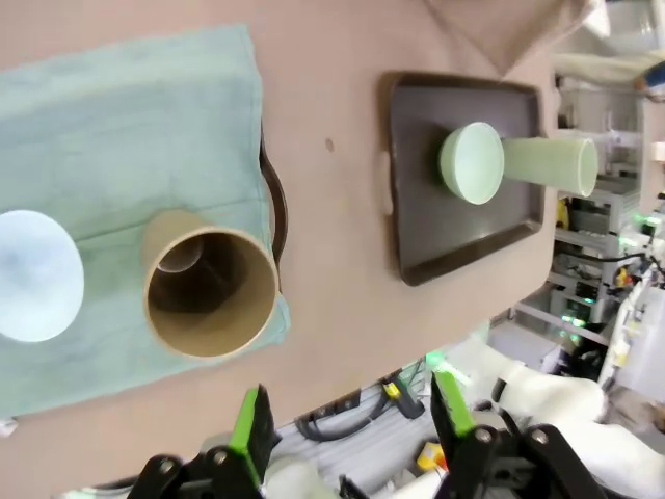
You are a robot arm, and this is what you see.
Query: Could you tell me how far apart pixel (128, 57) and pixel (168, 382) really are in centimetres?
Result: 34.8
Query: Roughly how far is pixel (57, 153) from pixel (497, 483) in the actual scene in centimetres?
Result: 36.1
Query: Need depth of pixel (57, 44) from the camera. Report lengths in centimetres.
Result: 22.9
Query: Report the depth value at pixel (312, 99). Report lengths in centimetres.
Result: 40.3
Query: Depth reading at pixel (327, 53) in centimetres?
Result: 39.5
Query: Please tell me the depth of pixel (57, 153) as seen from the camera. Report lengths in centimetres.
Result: 25.7
